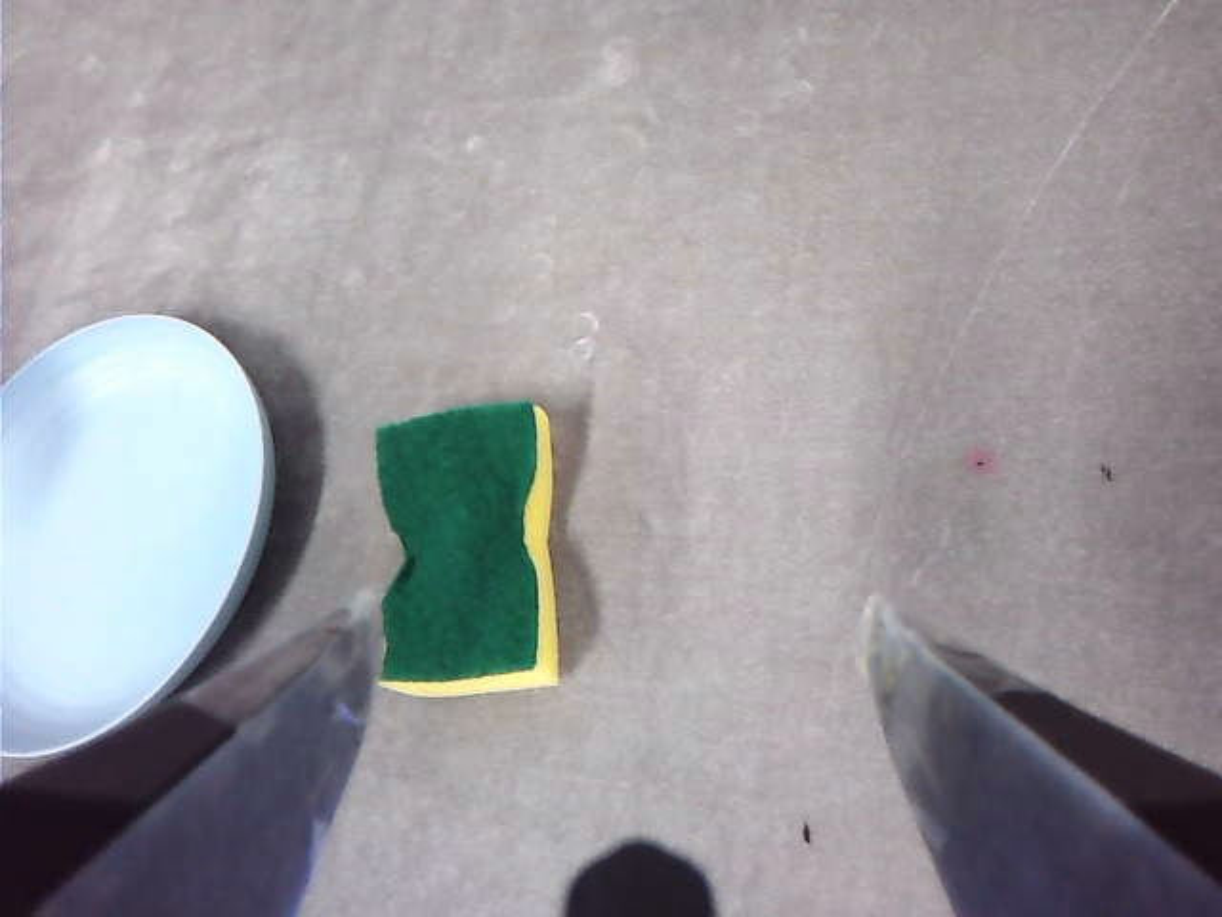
Q1. Is the plate seen at (115, 537) sitting left or right of the sponge in the photo?
A1. Left.

Q2. From this view, does the sponge appear narrower than 4.7 inches? (Y/N)
A2. Y.

